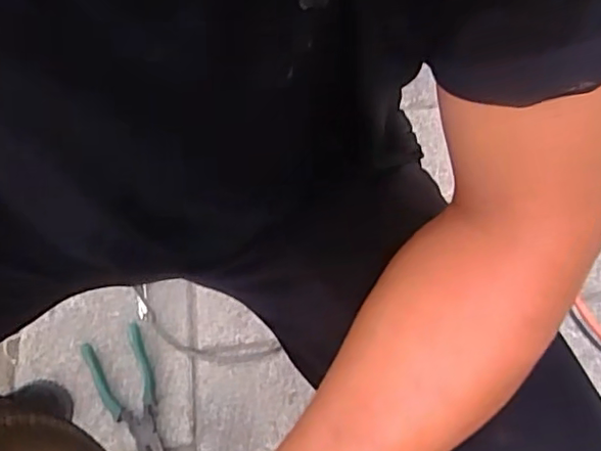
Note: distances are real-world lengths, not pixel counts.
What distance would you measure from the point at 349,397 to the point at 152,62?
7.35 inches

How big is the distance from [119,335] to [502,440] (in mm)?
683

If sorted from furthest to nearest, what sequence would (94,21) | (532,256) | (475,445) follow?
(475,445), (532,256), (94,21)

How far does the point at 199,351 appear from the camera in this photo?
2.859 ft

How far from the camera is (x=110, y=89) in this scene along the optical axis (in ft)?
0.88

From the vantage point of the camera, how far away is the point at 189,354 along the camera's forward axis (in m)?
0.87

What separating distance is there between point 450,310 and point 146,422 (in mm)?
634

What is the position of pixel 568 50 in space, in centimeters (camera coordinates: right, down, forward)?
(10.7, -7.0, 23.7)

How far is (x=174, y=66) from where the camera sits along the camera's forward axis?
0.839ft

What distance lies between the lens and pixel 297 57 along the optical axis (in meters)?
0.25

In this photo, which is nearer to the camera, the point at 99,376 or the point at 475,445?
the point at 475,445

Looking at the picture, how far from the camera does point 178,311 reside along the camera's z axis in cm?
89.6

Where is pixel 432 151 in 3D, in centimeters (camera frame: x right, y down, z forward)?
(11.9, -6.6, 53.8)

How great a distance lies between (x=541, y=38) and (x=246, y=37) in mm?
117

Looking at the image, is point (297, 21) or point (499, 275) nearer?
point (297, 21)

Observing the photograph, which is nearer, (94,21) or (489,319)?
(94,21)

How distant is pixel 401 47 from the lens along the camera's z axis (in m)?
0.25

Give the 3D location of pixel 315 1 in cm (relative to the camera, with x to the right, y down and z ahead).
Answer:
(0.6, -8.5, 22.9)

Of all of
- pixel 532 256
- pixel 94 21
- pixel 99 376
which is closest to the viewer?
pixel 94 21

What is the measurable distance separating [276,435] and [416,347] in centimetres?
56.6

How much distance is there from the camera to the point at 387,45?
0.820ft

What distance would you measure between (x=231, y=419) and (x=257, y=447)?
0.170 feet

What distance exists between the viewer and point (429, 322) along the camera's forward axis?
0.966ft
